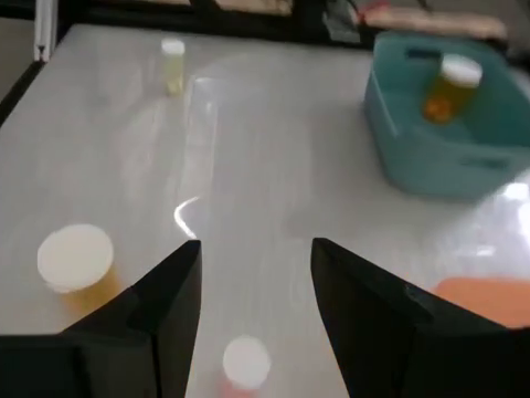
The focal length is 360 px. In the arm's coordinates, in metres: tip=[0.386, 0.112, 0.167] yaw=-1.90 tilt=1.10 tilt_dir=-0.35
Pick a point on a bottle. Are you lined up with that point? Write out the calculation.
Bottle: at (243, 363)
Going straight down, the gripper lands at: (238, 370)
Error right in the image ≈ 0.003 m
Error up in the image ≈ 0.004 m
Image right, in the arm's axes = (cos(yaw), sin(yaw)) = (cos(-1.90), sin(-1.90)) = (-0.323, -0.946)
Image up, in the arm's axes = (-sin(yaw), cos(yaw)) = (0.946, -0.323)
Move = error right × image right + error up × image up = 0.003 × (-0.323, -0.946) + 0.004 × (0.946, -0.323) = (0.003, -0.004) m
Target = tip + move = (0.386, 0.112) + (0.003, -0.004) = (0.389, 0.108) m
Distance to move = √(0.003² + (-0.004)²) = 0.005 m
Lined up (within 0.02 m)? 0.005 < 0.02, so yes
